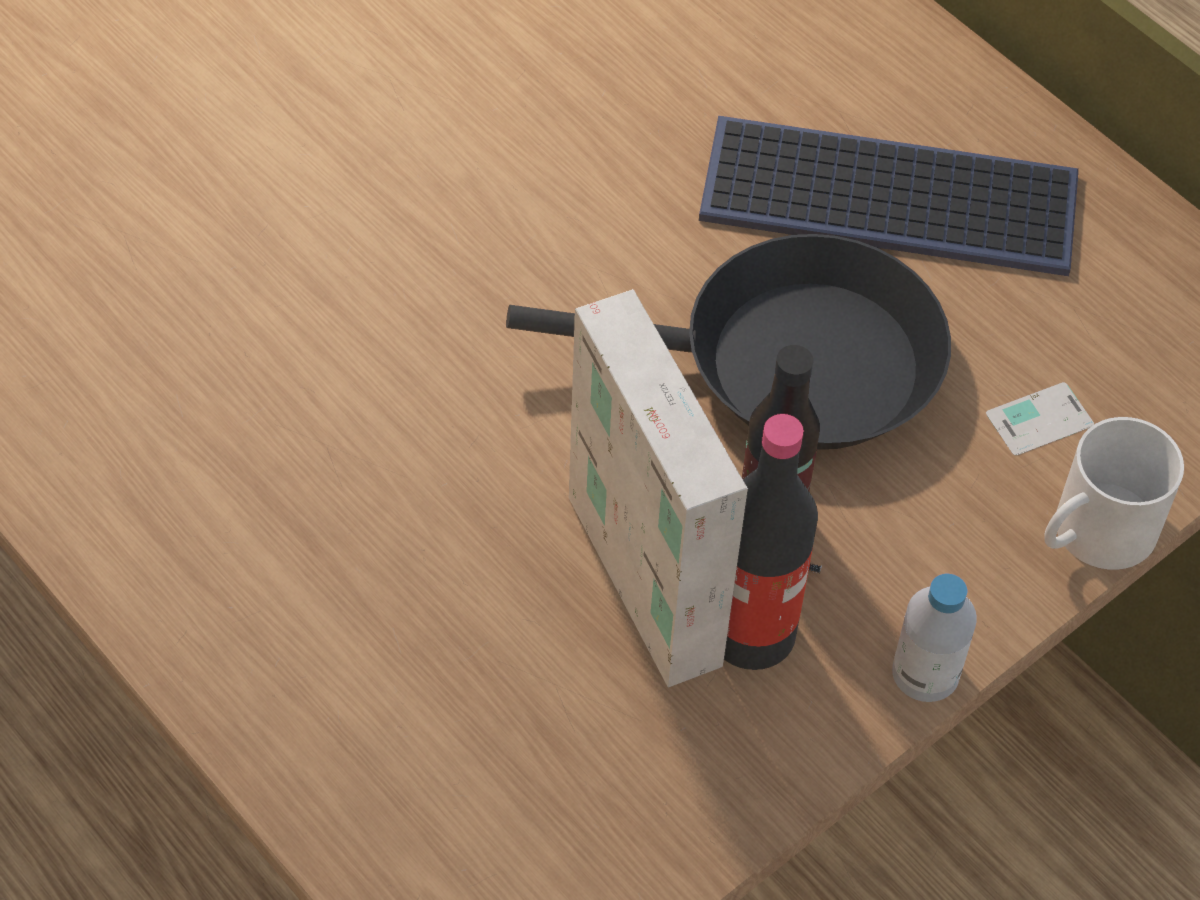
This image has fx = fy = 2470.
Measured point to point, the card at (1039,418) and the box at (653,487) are forty-nine centimetres apart.
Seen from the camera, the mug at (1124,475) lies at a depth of two hundred twenty-one centimetres.
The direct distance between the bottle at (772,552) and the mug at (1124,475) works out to forty-two centimetres.
